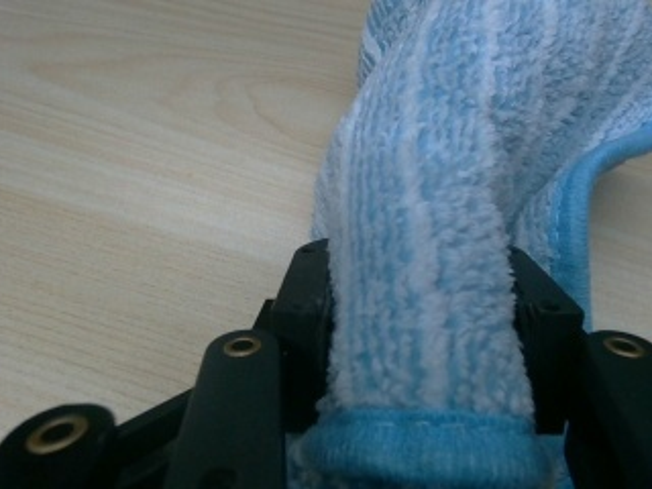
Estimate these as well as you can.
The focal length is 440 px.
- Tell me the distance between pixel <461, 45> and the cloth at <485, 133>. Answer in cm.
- Measured point to point, pixel <461, 45> and the cloth at <485, 133> are 1.9 centimeters apart.
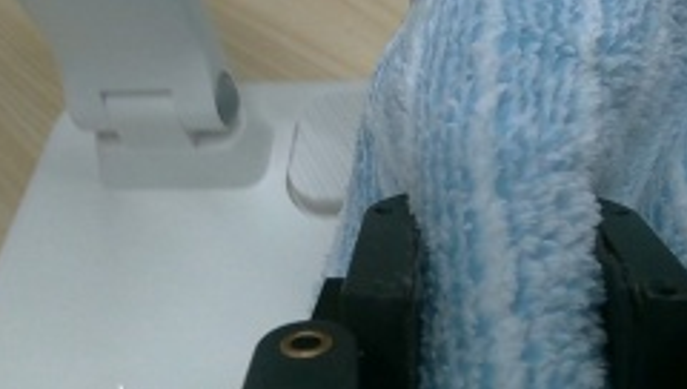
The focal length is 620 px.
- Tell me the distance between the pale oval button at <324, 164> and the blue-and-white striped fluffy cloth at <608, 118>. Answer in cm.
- Measured point to point, the pale oval button at <324, 164> and the blue-and-white striped fluffy cloth at <608, 118> are 11.8 centimeters apart.
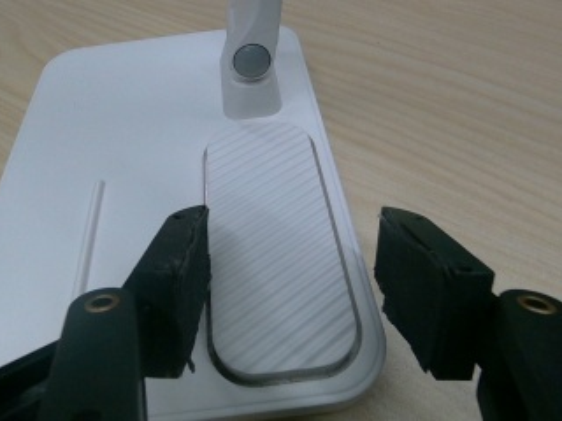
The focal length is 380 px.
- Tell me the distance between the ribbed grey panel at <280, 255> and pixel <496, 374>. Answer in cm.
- Measured point to point, the ribbed grey panel at <280, 255> and pixel <496, 374> are 5.9 centimeters apart.
